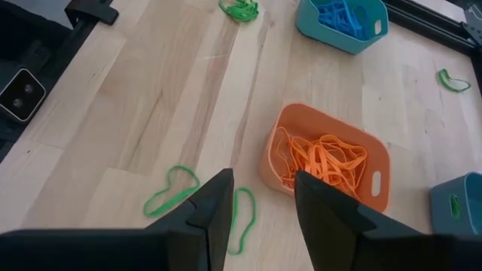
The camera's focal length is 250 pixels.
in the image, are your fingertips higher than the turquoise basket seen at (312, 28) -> No.
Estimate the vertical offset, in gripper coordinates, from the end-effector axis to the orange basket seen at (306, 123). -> It's 3.8 cm down.
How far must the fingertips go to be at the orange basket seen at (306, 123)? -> 22.1 cm from the fingertips.
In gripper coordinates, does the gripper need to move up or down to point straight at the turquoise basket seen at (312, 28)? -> Move the gripper up.
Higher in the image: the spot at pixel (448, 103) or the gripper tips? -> The spot at pixel (448, 103) is higher in the image.
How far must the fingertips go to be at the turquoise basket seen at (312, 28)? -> 38.1 cm from the fingertips.
